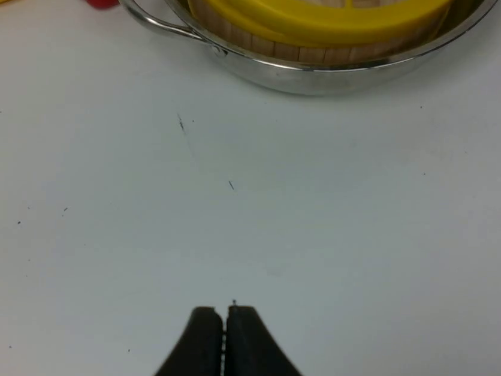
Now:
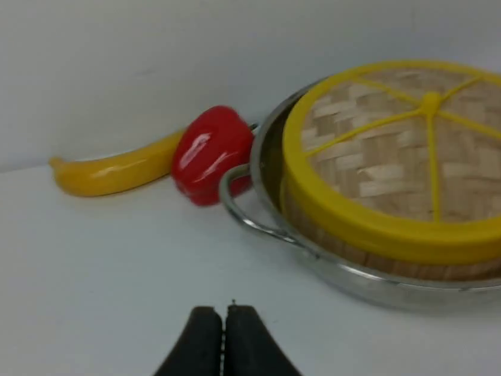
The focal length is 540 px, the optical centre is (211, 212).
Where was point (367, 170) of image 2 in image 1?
out of view
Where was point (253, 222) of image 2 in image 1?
[156, 20]
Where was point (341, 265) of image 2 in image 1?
[250, 58]
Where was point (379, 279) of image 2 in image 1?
[289, 69]
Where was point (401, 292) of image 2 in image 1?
[309, 79]
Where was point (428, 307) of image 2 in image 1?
[335, 91]
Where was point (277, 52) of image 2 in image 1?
out of view
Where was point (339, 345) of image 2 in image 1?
[254, 138]
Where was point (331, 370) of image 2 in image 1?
[247, 162]
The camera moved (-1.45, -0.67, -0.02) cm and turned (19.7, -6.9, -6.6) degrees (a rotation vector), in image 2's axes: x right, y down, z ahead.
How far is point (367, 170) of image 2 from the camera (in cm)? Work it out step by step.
Match in image 1: out of view, so can't triangulate
Depth ≈ 40.0 cm
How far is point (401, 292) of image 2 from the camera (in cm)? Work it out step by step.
Match in image 1: (309, 79)
Lens distortion: small
Corrected for the turn = (309, 79) rotated by (-19.7, 6.9, 6.6) degrees = (380, 282)
Shift in x = 380 − 401 = -21 px
Pixels from centre = 380 − 211 = 169 px
Depth = (focal length × move right − pixels from centre × move ahead) ÷ shift = (540 × (-1.45) − 169 × (-0.02)) ÷ (-21) = (-783 − (-3.38)) ÷ (-21) = -779.62 ÷ (-21) = 37.1 cm
